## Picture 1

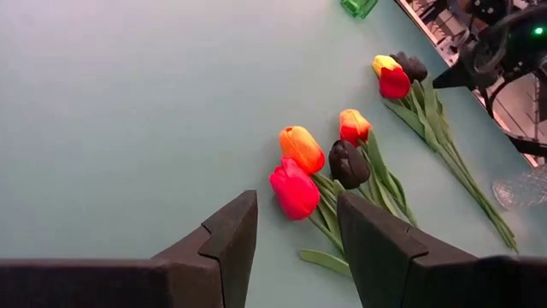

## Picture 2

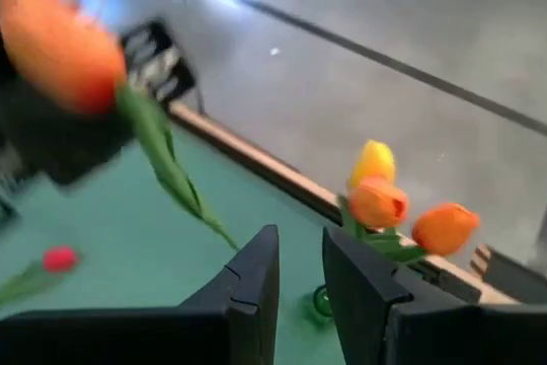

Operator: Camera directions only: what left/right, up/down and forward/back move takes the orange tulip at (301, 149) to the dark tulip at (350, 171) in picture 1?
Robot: right by 4.7 cm, down by 2.0 cm, forward by 2.2 cm
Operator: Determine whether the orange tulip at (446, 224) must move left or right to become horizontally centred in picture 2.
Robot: left
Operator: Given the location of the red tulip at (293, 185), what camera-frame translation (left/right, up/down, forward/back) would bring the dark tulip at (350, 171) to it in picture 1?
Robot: left by 5.5 cm, down by 0.8 cm, back by 3.9 cm
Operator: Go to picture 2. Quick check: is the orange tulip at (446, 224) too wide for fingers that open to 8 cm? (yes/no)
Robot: no
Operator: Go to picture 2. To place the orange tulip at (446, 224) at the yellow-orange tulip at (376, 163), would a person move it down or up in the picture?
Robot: up
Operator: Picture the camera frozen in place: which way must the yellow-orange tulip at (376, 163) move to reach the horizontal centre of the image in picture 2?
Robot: left
